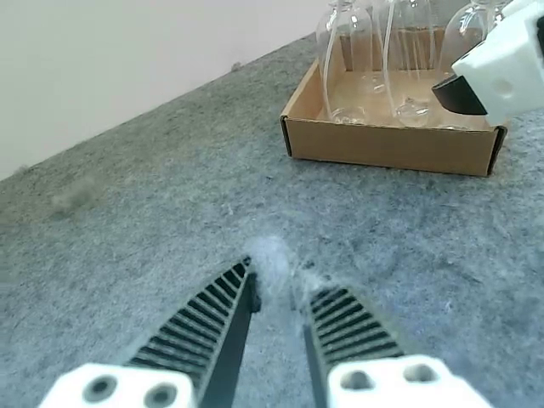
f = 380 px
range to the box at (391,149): 27.9 cm
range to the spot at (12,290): 29.0 cm
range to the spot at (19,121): 39.5 cm
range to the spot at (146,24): 41.0 cm
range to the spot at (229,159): 35.0 cm
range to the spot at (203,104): 43.4 cm
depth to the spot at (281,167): 32.4 cm
